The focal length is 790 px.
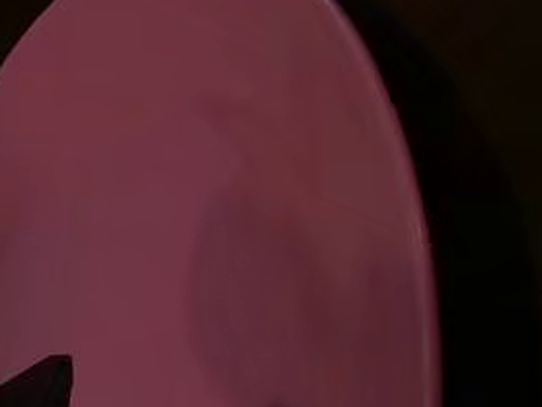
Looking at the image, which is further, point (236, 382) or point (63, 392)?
point (236, 382)

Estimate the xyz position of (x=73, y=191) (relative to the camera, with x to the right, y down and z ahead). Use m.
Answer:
(-0.053, -0.003, 0.205)

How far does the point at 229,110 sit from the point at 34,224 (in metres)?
0.094

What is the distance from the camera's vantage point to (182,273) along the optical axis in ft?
0.528

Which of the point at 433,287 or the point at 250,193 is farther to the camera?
the point at 250,193

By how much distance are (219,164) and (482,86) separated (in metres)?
0.053

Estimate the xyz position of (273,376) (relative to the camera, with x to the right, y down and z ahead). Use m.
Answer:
(0.000, 0.029, 0.130)

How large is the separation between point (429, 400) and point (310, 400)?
1.32 inches

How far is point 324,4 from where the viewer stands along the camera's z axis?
11.8 cm

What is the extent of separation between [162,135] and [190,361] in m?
0.052

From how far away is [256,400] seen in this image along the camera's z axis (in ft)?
0.434

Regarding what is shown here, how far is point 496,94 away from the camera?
121 mm

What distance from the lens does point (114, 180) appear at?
19.0cm

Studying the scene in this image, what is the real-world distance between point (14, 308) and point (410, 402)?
0.161 m

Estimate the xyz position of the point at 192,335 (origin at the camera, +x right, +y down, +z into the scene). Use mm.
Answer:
(-16, 26, 154)

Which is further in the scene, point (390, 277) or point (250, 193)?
point (250, 193)

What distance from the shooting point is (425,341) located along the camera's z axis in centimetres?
9.0

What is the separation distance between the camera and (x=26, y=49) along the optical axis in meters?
0.217

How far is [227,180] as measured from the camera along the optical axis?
0.502ft

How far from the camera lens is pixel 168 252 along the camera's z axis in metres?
0.167

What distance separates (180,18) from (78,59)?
0.158 ft
